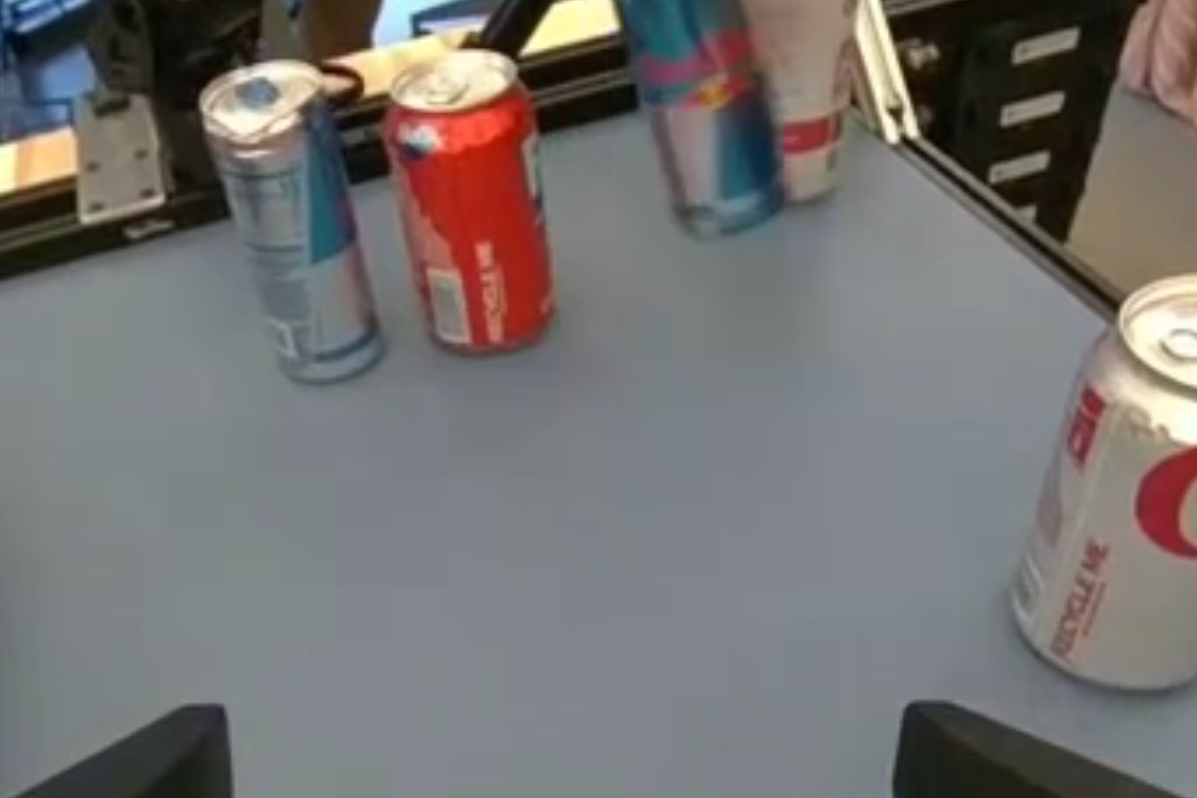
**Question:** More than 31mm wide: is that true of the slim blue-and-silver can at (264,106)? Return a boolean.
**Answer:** true

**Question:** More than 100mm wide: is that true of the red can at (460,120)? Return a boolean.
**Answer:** false

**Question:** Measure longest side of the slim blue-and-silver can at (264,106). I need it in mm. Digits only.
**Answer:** 139

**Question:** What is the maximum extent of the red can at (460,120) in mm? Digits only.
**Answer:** 130

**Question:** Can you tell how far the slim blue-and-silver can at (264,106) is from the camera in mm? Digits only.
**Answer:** 461

